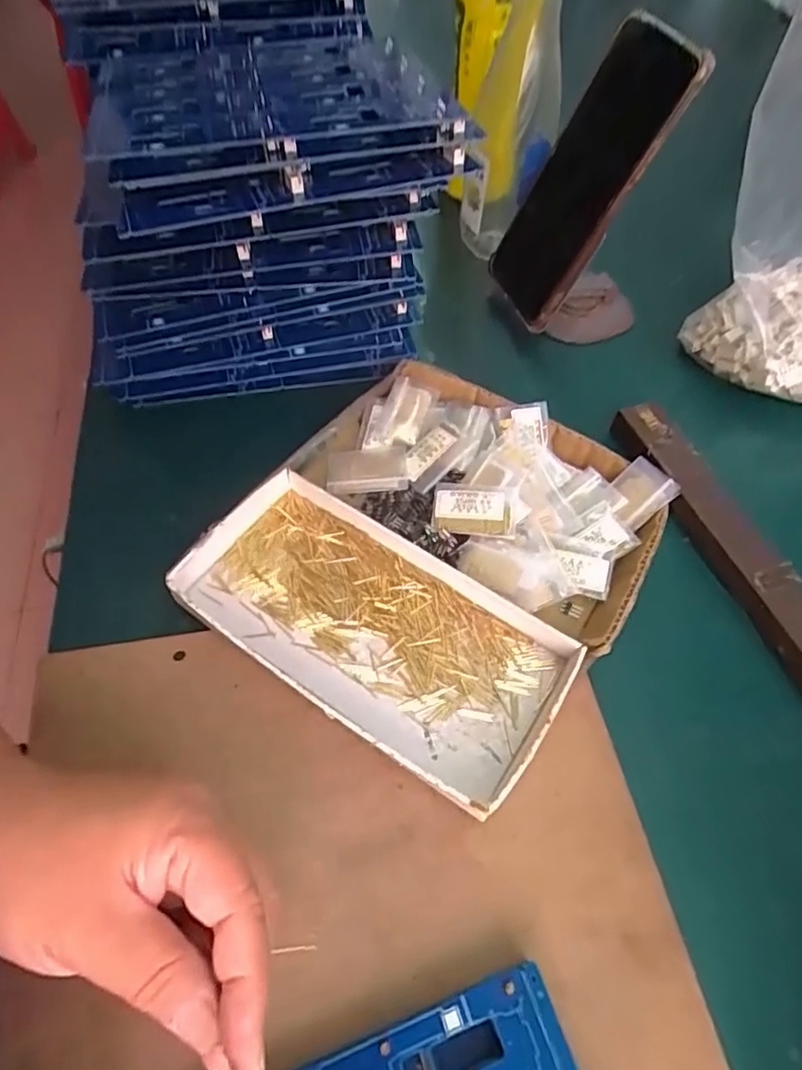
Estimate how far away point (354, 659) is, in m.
0.292
